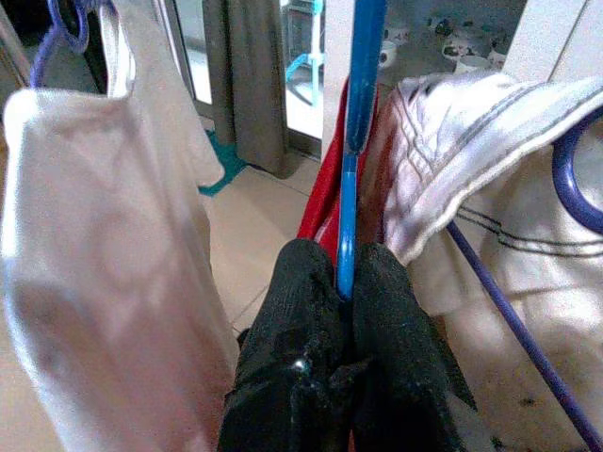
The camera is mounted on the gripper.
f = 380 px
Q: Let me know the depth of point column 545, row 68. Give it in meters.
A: 0.494 meters
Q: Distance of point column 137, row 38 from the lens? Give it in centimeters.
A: 31.2 centimeters
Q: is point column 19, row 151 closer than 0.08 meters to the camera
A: No
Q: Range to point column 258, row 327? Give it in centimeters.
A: 6.7 centimeters
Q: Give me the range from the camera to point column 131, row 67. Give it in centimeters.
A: 29.5 centimeters
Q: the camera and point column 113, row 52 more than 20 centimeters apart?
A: Yes
